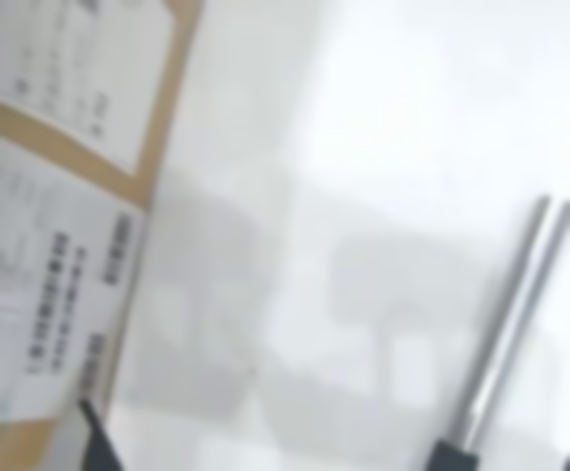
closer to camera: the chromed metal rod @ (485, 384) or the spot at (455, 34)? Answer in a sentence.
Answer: The chromed metal rod @ (485, 384) and the spot at (455, 34) differ in depth, and the closer of them is the chromed metal rod @ (485, 384).
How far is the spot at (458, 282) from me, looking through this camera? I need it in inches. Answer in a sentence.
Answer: From the lens, the spot at (458, 282) is about 8.1 in away.
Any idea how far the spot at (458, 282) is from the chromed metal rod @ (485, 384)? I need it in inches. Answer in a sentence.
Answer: The distance from the spot at (458, 282) to the chromed metal rod @ (485, 384) is 1.8 in.
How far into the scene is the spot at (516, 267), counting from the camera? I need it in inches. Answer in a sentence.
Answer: The distance from the camera to the spot at (516, 267) comes out to 7.6 in.
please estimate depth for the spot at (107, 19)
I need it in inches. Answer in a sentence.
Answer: The image puts the spot at (107, 19) at a depth of 8.6 in.
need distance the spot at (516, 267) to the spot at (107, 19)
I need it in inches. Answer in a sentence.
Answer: The real-world distance between the spot at (516, 267) and the spot at (107, 19) is approximately 7.3 in.
